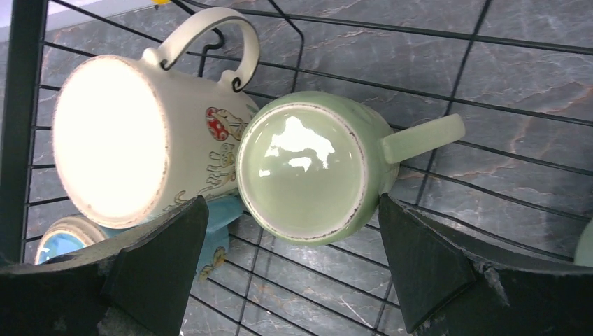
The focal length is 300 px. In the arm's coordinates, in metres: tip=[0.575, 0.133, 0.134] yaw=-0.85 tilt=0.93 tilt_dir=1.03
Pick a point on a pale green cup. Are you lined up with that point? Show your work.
Pale green cup: pixel (319, 154)
Spot straight below the gripper: (291, 202)
Gap right in the picture ~ 0.018 m
Gap up in the picture ~ 0.024 m
Picture right, in the arm's axes = (cos(yaw), sin(yaw)) = (cos(-0.85), sin(-0.85)) = (0.660, -0.751)
Picture up, in the arm's axes = (-sin(yaw), cos(yaw)) = (0.751, 0.660)
Move = gap right * picture right + gap up * picture up = 0.018 * (0.660, -0.751) + 0.024 * (0.751, 0.660) = (0.030, 0.002) m
Goal = tip + move = (0.575, 0.133) + (0.030, 0.002) = (0.605, 0.135) m
Distance to move = sqrt(0.030**2 + 0.002**2) = 0.030 m
Lined up (within 0.02 m)? 0.030 >= 0.02, so no
